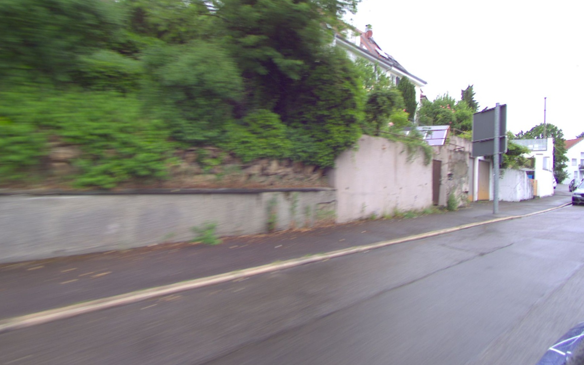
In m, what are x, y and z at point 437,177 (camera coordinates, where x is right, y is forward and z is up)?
(6.06, 15.28, 0.21)

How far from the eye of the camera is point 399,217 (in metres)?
12.0

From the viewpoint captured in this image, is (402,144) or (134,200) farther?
(402,144)

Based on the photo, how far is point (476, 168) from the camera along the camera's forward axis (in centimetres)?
2043

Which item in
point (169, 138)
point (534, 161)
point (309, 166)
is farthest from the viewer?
point (534, 161)

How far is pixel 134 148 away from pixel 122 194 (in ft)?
2.99

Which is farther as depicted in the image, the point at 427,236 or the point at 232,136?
the point at 427,236

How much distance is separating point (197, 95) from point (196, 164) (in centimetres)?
142

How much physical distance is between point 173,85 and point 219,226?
9.77ft

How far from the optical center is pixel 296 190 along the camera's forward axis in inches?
361

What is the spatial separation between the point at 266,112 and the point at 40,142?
629 cm

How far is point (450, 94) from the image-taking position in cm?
3850

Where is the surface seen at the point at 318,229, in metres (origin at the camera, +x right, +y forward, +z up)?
(0.66, 9.18, -1.14)

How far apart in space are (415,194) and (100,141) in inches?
432

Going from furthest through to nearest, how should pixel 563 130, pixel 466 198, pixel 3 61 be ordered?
pixel 563 130 > pixel 466 198 > pixel 3 61

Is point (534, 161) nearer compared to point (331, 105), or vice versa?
point (331, 105)

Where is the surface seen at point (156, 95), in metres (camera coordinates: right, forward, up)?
(-3.35, 8.63, 2.07)

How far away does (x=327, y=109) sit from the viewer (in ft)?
32.2

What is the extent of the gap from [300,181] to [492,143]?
10.5 meters

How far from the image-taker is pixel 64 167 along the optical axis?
5.77 m

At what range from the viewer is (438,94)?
38411 millimetres

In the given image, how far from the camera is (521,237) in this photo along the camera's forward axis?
31.2 ft

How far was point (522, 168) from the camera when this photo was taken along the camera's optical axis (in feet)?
74.9
